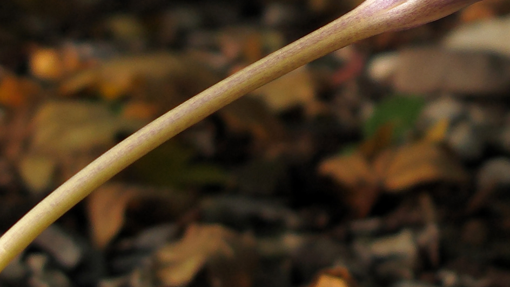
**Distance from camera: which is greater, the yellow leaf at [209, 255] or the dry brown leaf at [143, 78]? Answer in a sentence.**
It would be the dry brown leaf.

